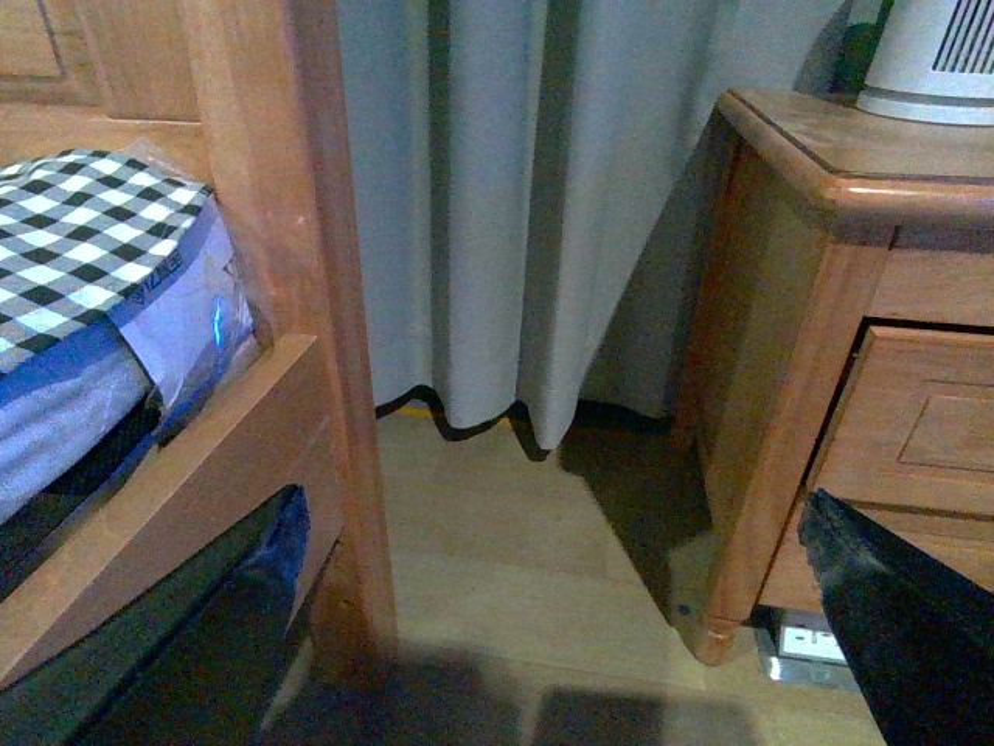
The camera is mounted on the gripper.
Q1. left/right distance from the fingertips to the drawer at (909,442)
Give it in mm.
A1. right 278

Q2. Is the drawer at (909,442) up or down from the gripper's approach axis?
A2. down

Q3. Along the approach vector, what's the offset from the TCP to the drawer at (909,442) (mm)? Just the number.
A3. 270

